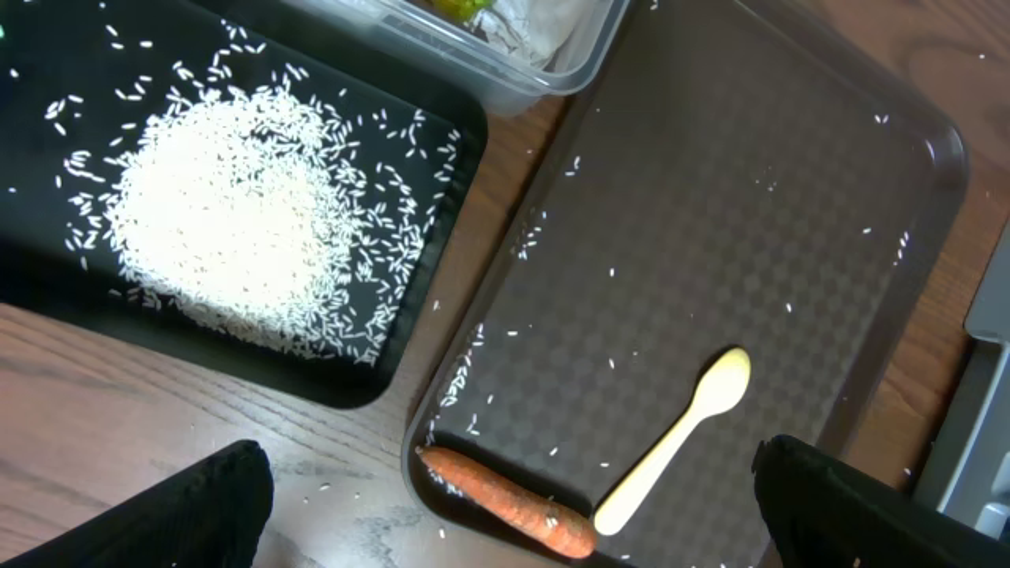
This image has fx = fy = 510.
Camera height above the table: 324 mm
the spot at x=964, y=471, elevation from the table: 38 mm
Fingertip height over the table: 233 mm
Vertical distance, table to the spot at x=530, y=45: 40 mm
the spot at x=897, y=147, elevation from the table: 0 mm
